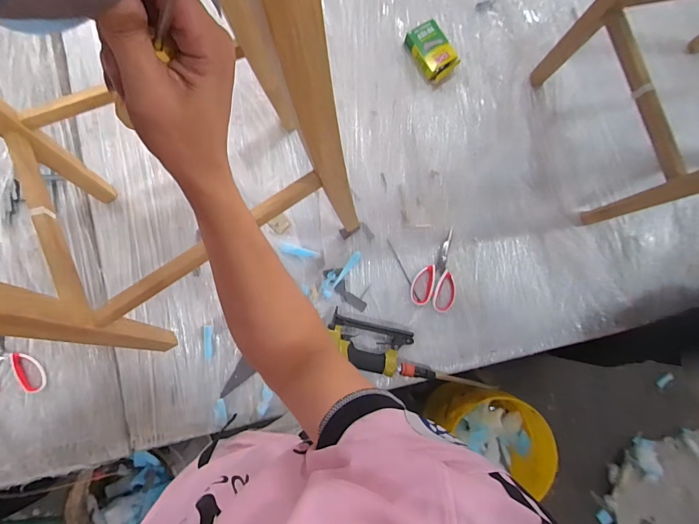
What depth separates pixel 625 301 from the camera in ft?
2.860

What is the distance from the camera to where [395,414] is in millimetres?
303

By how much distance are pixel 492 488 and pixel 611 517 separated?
178.3 centimetres

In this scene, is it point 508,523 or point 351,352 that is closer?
point 508,523

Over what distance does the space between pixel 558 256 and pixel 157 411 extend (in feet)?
3.061

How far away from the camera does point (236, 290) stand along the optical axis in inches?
12.69

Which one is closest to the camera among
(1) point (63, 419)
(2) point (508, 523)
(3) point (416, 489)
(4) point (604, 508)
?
(2) point (508, 523)

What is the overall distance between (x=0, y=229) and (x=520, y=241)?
1109 millimetres

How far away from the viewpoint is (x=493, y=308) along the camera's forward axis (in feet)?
2.748

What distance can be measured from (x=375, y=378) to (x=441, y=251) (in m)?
0.317

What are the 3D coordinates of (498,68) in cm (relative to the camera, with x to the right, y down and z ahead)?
(35.2, -45.8, 87.6)

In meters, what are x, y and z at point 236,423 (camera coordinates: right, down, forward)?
(-0.237, 0.339, 0.779)

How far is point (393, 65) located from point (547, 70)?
34.3 centimetres

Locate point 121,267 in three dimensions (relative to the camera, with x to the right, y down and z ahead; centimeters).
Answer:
(-48.0, 1.2, 78.2)

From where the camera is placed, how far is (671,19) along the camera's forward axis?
0.957m

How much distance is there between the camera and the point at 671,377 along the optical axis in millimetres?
1510

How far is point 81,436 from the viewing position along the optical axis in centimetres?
74.5

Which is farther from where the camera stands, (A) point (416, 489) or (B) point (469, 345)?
(B) point (469, 345)

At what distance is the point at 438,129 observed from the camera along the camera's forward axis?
0.865m

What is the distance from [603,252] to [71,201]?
3.889 ft

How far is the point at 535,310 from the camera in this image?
0.850 metres

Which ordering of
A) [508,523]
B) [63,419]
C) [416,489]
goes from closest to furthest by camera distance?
[508,523], [416,489], [63,419]
